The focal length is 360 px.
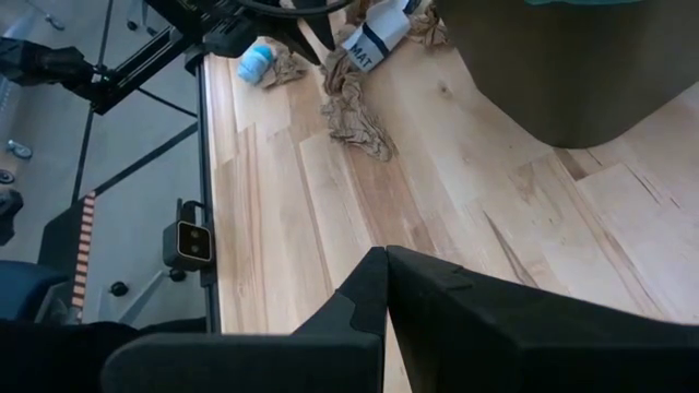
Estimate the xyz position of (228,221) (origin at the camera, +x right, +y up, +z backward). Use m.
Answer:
(-0.149, -0.027, -0.431)

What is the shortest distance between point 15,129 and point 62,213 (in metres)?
1.770

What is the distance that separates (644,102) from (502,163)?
0.329 feet

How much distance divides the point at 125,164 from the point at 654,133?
8.146 ft

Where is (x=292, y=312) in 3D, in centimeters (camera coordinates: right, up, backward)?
(-5.7, -11.1, -34.4)

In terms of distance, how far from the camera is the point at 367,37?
0.387 m

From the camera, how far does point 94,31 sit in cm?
314.3

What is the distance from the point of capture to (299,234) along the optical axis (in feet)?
1.227

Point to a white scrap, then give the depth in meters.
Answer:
[369,48], 0.390 meters

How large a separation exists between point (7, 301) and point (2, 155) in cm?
252.4

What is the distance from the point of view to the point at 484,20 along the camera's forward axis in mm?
214

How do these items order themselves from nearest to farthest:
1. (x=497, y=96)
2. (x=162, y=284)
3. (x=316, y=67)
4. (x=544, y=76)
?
(x=544, y=76) → (x=497, y=96) → (x=316, y=67) → (x=162, y=284)

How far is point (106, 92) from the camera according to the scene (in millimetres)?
690

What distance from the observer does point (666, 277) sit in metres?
0.225

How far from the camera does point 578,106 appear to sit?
220 mm

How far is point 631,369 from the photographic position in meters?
0.038

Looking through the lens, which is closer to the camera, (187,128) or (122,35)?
(187,128)

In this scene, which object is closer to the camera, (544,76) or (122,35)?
(544,76)
